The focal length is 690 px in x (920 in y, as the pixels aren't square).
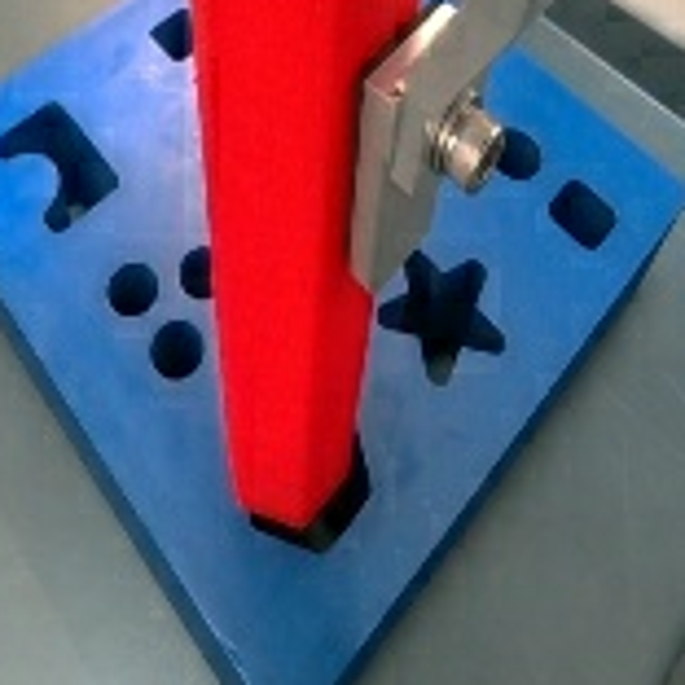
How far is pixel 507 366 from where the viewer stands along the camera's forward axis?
0.25 meters

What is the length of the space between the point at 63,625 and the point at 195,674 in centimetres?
5.0

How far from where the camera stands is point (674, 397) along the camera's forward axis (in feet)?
1.01

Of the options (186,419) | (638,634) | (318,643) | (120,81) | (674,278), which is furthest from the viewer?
(674,278)

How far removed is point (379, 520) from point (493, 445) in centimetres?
4.4

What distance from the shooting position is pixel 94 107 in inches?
10.91

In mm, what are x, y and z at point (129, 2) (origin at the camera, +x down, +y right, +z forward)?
(-119, -99, 306)

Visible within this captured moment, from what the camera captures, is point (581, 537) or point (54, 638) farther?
point (581, 537)

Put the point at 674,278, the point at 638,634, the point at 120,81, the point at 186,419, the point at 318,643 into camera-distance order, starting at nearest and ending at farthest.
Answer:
the point at 318,643 → the point at 186,419 → the point at 638,634 → the point at 120,81 → the point at 674,278

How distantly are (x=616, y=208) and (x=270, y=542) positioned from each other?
0.17 metres

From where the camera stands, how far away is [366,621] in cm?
20.5

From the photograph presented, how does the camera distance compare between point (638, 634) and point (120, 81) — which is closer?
point (638, 634)

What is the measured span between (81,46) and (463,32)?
238 mm

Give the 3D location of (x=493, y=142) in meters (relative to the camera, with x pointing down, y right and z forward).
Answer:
(-0.024, 0.024, 0.111)

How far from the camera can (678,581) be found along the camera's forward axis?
10.74 inches

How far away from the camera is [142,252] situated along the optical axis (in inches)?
9.83

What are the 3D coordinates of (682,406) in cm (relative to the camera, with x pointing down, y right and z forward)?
(2.0, 14.4, 30.6)

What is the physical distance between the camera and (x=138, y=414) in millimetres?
223

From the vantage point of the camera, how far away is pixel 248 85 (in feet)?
0.37

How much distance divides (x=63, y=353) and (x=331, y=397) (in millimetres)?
109

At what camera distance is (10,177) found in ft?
0.84

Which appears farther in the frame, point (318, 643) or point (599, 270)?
point (599, 270)

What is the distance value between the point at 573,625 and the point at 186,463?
0.487 feet
